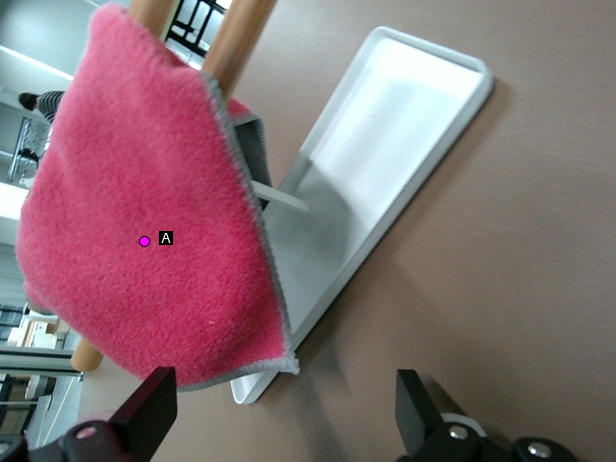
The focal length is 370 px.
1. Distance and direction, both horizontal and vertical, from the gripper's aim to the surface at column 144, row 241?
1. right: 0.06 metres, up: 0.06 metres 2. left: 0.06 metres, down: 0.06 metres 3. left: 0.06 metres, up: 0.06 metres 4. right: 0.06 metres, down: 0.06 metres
3. left: 0.06 metres, up: 0.06 metres
